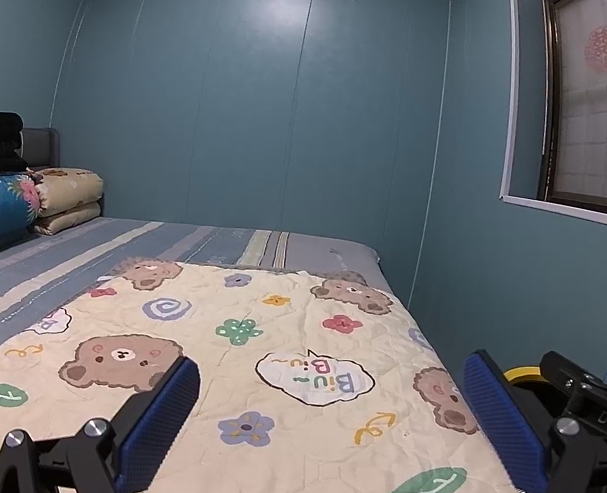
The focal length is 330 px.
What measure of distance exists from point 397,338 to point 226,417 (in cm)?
40.2

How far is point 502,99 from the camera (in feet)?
3.446

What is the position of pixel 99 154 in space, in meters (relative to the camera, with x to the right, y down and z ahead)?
(-1.386, -0.636, 1.875)

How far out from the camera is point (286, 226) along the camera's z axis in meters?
1.929

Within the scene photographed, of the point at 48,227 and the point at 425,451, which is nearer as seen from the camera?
the point at 425,451

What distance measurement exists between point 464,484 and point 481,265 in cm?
102.9

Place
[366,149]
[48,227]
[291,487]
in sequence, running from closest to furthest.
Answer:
[291,487]
[48,227]
[366,149]

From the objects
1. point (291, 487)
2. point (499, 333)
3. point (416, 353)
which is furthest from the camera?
point (499, 333)

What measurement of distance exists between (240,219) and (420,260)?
1.102m

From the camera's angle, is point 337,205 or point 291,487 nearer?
point 291,487

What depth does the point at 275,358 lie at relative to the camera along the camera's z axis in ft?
1.876

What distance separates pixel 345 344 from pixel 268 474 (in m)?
0.348

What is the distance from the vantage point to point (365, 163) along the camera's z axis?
1.830 meters

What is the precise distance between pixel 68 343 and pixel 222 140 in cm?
155.9

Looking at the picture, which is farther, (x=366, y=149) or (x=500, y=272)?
(x=366, y=149)

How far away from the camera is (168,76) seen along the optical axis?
175.8cm

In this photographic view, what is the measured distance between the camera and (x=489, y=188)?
1.137 m

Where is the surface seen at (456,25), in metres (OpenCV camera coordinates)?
(0.874, -1.349, 1.499)

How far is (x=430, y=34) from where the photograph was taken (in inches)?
64.34

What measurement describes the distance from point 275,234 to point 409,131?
3.201 feet

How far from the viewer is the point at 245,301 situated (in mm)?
785

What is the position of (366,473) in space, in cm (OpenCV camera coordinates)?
(6.9, 26.6, 31.7)

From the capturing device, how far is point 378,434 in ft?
1.271
